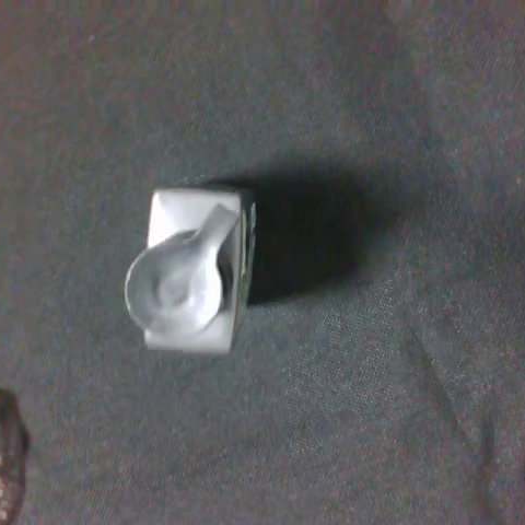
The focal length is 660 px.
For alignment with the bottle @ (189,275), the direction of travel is left.
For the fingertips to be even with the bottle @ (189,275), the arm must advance 10 cm.
